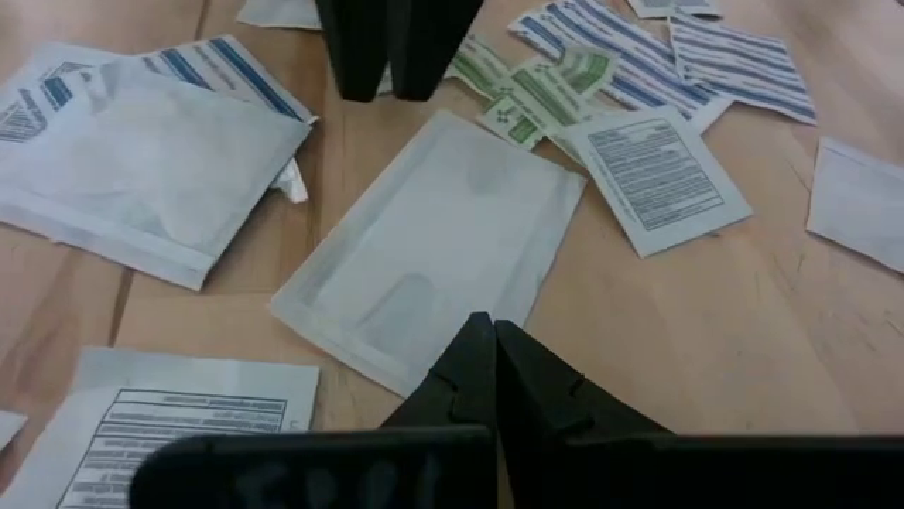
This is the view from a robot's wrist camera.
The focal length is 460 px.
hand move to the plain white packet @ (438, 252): left 1.5 centimetres, up 1.4 centimetres, forward 2.0 centimetres
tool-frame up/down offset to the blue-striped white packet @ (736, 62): up 6.8 centimetres
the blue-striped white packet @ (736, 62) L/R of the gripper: right
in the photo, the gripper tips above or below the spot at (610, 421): above
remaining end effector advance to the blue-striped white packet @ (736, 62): 11.8 centimetres
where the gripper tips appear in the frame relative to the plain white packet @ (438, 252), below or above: below
